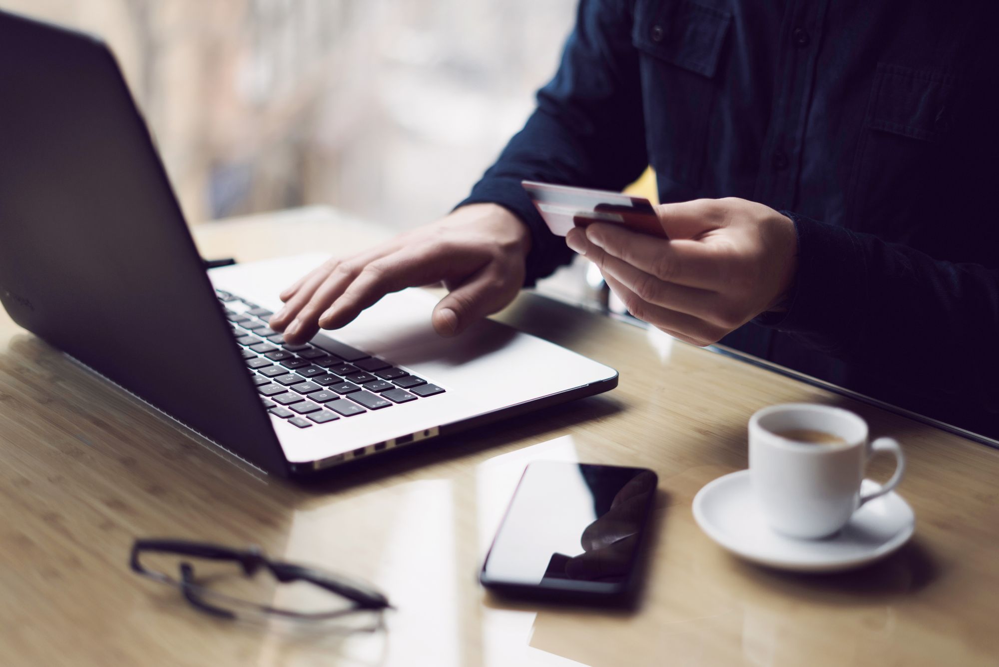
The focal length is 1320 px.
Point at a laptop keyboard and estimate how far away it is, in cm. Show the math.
Position in the image: (315, 371)
Edges: (236, 341), (443, 391)
Apparent size = √((443 − 236)² + (391 − 341)²) = 213 px
True size ≈ 13.8 cm
Depth = focal length × true size ÷ apparent size = 1320 × 13.8 ÷ 213 = 85.5 cm
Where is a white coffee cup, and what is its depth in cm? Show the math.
Position in the image: (813, 467)
Edges: (749, 467), (903, 467)
Apparent size = 903 − 749 = 154 px
True size ≈ 7.7 cm
Depth = focal length × true size ÷ apparent size = 1320 × 7.7 ÷ 154 = 66.0 cm
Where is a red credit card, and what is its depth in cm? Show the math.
Position in the image: (591, 209)
Edges: (527, 195), (658, 219)
Apparent size = √((658 − 527)² + (219 − 195)²) = 133 px
True size ≈ 7.6 cm
Depth = focal length × true size ÷ apparent size = 1320 × 7.6 ÷ 133 = 75.4 cm
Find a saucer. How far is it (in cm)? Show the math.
Position in the image: (799, 554)
Edges: (693, 516), (907, 540)
Apparent size = √((907 − 693)² + (540 − 516)²) = 215 px
True size ≈ 11.1 cm
Depth = focal length × true size ÷ apparent size = 1320 × 11.1 ÷ 215 = 68.1 cm
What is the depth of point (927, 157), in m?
1.044
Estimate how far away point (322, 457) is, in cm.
73.4
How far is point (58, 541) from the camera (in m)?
0.690
